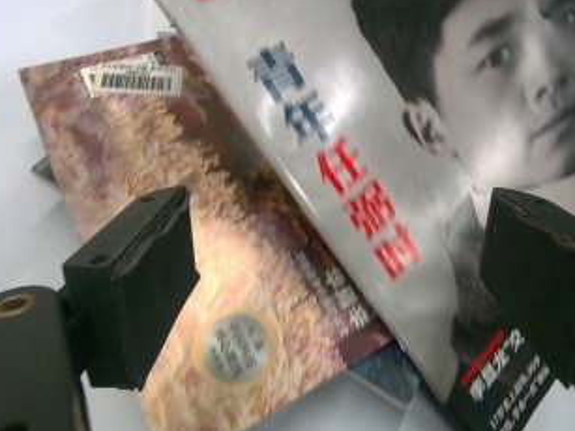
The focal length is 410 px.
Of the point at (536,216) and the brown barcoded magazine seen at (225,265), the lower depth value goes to the point at (536,216).
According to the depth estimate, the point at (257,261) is 0.164 m from the camera.
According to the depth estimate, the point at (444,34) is 0.160 m from the camera.
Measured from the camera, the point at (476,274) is 0.165 m away.
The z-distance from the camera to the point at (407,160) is 0.158 m.
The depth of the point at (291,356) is 0.149 m.
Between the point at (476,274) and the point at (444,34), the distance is 0.099 m.
